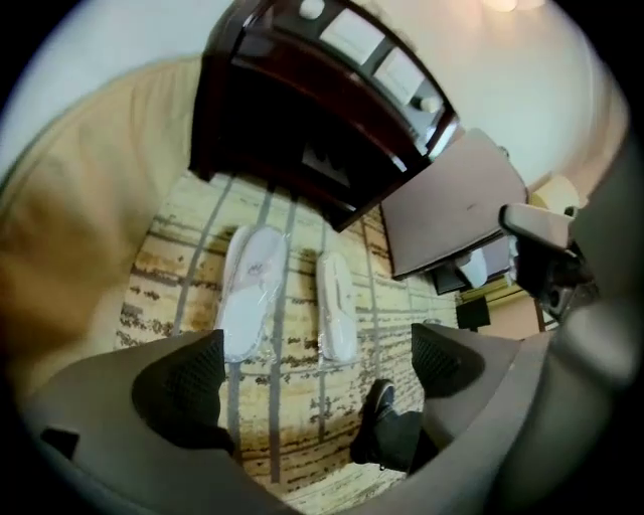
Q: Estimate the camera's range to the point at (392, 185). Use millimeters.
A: Approximately 366 mm.
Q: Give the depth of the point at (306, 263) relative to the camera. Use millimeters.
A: Roughly 435 mm.
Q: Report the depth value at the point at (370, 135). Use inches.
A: Roughly 10.4 in from the viewpoint.
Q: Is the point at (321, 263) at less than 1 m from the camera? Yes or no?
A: Yes.
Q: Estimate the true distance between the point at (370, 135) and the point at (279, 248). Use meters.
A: Roughly 0.320 m.
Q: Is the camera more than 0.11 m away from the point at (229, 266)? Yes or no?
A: Yes.
